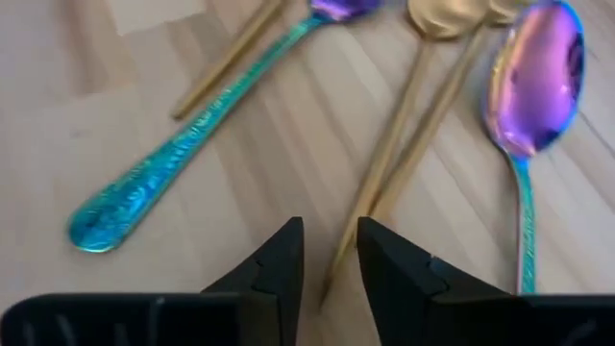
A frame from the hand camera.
Query: As a shutter curtain closes across the frame starting from the left, which is hidden last, the iridescent purple spoon seen at (536, 73) or the gold spoon seen at (443, 18)?
Result: the iridescent purple spoon
Query: If I nudge the gold spoon seen at (443, 18) away from the iridescent purple spoon seen at (536, 73), which way does it travel in the photo, left or right?
Result: left
